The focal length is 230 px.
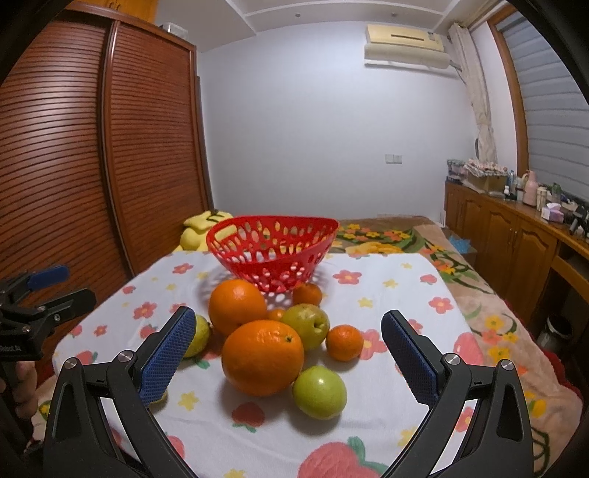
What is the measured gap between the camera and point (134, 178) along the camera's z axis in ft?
2.664

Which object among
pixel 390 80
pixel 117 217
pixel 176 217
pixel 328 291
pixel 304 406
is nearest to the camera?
pixel 304 406

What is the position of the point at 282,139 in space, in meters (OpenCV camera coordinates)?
(-0.064, -1.018, 2.055)

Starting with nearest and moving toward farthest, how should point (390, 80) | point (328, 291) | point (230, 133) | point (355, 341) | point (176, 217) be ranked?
point (355, 341)
point (328, 291)
point (176, 217)
point (390, 80)
point (230, 133)

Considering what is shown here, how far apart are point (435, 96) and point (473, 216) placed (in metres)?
1.254

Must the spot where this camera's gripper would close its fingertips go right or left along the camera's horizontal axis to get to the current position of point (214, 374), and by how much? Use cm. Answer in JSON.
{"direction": "left", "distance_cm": 9.2}

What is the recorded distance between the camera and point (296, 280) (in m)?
0.364

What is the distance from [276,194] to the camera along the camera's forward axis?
2292 millimetres

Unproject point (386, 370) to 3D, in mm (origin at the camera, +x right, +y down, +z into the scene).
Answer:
(113, 147, 215)

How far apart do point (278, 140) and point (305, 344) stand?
215.4cm

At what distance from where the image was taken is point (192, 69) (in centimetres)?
105.4

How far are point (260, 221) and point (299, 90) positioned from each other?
194.0cm

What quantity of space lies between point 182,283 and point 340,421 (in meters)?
0.397

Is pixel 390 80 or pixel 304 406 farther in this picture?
pixel 390 80

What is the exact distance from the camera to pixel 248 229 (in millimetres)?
515

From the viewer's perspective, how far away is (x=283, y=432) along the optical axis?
6.31 inches

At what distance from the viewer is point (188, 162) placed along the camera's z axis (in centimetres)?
121.0

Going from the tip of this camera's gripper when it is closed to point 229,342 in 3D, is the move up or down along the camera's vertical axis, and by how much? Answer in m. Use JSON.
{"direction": "down", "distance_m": 0.056}

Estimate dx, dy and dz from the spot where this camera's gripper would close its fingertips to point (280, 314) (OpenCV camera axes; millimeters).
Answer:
(-12, 58, 165)

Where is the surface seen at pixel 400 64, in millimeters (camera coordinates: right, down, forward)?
(1095, -1756, 1486)

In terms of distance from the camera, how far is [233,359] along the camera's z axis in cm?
17.7

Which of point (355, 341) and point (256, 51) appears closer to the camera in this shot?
point (355, 341)

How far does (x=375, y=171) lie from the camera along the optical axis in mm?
2001

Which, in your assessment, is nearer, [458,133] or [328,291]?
[328,291]

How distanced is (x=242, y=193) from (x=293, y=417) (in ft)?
7.705

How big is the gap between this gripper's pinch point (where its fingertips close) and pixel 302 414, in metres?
0.144

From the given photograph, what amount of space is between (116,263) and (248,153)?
1.762 metres
